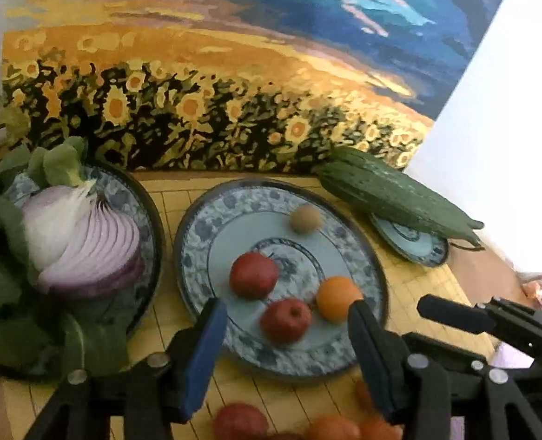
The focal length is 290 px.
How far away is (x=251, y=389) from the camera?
0.16 meters

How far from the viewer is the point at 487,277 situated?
14.56 inches

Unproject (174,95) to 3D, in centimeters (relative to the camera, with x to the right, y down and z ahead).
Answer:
(-7.8, -10.0, 20.4)

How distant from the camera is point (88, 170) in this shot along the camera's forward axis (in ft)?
0.64

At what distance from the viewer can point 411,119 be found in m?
0.33

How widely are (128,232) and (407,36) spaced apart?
30.9 centimetres

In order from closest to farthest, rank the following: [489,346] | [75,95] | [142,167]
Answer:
[75,95] < [142,167] < [489,346]

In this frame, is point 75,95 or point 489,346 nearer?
point 75,95

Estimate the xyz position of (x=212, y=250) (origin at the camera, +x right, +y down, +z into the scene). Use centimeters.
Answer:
(-4.3, 2.2, 20.6)

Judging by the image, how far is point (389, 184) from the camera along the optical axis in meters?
0.28

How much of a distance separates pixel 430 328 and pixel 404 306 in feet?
0.13

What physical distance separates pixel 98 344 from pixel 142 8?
0.21 metres

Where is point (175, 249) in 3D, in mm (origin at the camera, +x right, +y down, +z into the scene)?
(-63, 19, 179)

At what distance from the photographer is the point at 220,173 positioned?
0.914ft

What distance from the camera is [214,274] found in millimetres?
193

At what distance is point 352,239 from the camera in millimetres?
263

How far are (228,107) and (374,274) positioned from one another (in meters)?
0.20

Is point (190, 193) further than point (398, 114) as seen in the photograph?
No

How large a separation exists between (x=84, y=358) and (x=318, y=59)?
0.906 feet

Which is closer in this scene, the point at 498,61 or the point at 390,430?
the point at 390,430

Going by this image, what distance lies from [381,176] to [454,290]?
0.18 metres

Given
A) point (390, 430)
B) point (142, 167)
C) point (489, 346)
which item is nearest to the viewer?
point (390, 430)

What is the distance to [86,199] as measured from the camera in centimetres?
14.3
